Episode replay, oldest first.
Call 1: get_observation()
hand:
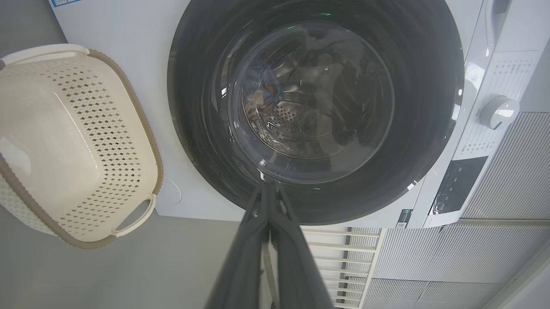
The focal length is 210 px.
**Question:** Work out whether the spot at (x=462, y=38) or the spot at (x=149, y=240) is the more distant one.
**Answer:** Of the spot at (x=462, y=38) and the spot at (x=149, y=240), the more remote from the camera is the spot at (x=149, y=240).

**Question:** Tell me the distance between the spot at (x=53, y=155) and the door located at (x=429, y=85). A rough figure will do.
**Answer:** The estimated distance from the door located at (x=429, y=85) to the spot at (x=53, y=155) is 634 millimetres.

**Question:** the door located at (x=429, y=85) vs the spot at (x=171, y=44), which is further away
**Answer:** Seen from the camera, of the door located at (x=429, y=85) and the spot at (x=171, y=44) the further one is the spot at (x=171, y=44).

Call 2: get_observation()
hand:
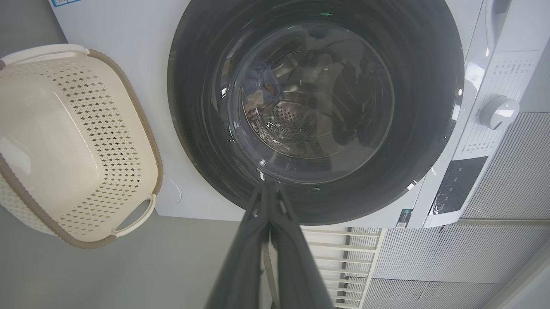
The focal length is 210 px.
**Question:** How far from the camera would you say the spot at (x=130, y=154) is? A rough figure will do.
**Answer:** The distance between the lens and the spot at (x=130, y=154) is 445 millimetres.

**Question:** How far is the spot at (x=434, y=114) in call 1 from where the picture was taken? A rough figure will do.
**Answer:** The camera is separated from the spot at (x=434, y=114) in call 1 by 299 millimetres.

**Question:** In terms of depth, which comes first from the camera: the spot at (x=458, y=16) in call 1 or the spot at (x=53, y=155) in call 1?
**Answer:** Of the spot at (x=458, y=16) in call 1 and the spot at (x=53, y=155) in call 1, the lower depth value goes to the spot at (x=458, y=16) in call 1.

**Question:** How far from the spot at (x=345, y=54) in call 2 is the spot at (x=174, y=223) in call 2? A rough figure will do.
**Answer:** A string stretched from the spot at (x=174, y=223) in call 2 to the spot at (x=345, y=54) in call 2 would measure 686 millimetres.

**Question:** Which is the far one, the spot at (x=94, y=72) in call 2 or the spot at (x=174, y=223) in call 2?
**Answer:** Looking at the spot at (x=94, y=72) in call 2 and the spot at (x=174, y=223) in call 2, the one further back is the spot at (x=174, y=223) in call 2.

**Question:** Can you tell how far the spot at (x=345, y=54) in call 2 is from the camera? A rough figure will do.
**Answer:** The estimated depth of the spot at (x=345, y=54) in call 2 from the camera is 334 millimetres.

